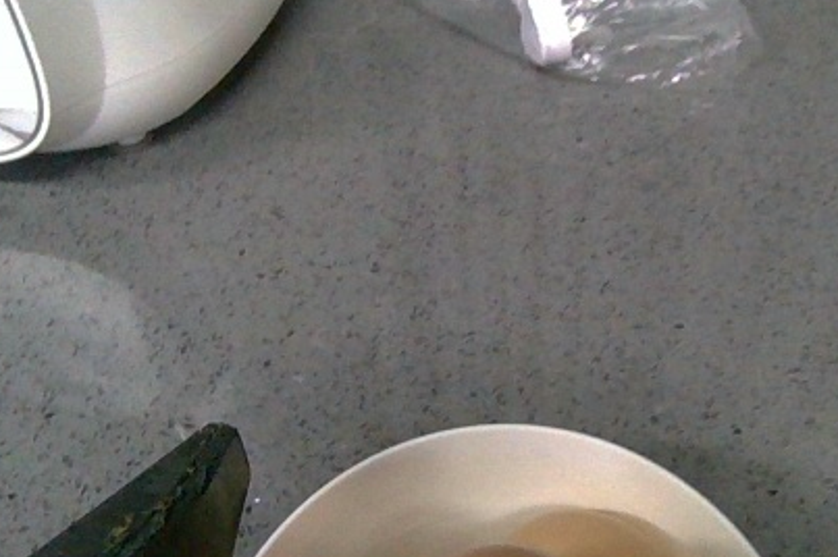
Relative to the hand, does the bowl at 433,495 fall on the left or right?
Left
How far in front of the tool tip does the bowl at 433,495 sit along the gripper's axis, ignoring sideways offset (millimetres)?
Around 67 mm
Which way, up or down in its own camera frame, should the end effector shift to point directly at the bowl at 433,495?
Down
